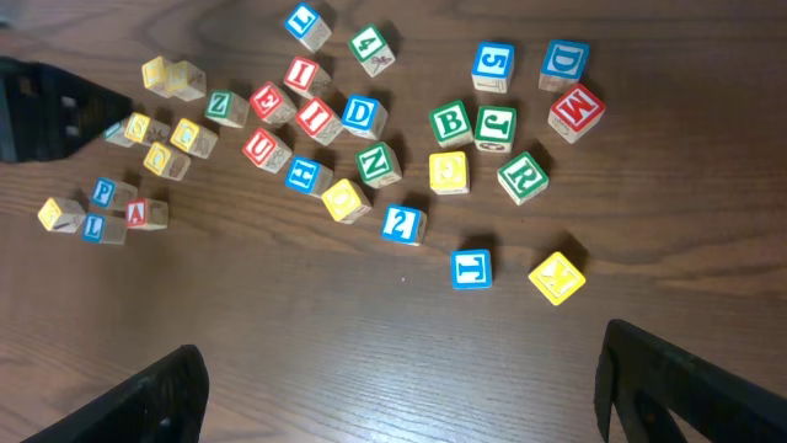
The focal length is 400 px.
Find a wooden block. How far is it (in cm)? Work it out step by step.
Position in the image: (578, 110)
Edge pixels: (560, 98), (591, 129)
Size in pixels = √((591 - 560)² + (129 - 98)²) = 44 px
Real size ≈ 3.4 cm
Depth = focal length × real size / size in pixels = 400 × 3.4 / 44 = 30.9 cm
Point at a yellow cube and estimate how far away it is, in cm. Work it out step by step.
Position in the image: (556, 277)
Edge pixels: (542, 263), (571, 293)
Size in pixels = √((571 - 542)² + (293 - 263)²) = 42 px
Real size ≈ 3.0 cm
Depth = focal length × real size / size in pixels = 400 × 3.0 / 42 = 28.6 cm
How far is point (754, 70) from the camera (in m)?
0.305
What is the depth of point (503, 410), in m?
0.328
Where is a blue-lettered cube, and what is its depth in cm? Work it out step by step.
Position in the image: (471, 262)
Edge pixels: (451, 269), (491, 269)
Size in pixels = 491 - 451 = 40 px
Real size ≈ 3.1 cm
Depth = focal length × real size / size in pixels = 400 × 3.1 / 40 = 31.0 cm
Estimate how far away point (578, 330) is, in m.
0.318
